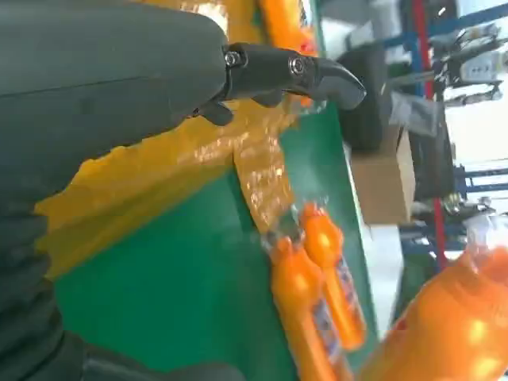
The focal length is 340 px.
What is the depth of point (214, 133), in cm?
39.8
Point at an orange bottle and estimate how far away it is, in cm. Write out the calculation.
Pixel: (322, 232)
Endpoints: (314, 203), (352, 350)
Apparent size = sqrt((352 - 314)**2 + (350 - 203)**2) = 152 px
Real size ~ 25.8 cm
Distance = focal length * real size / apparent size = 340 * 25.8 / 152 = 57.7 cm
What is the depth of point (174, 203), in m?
0.340
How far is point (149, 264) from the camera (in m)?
0.308
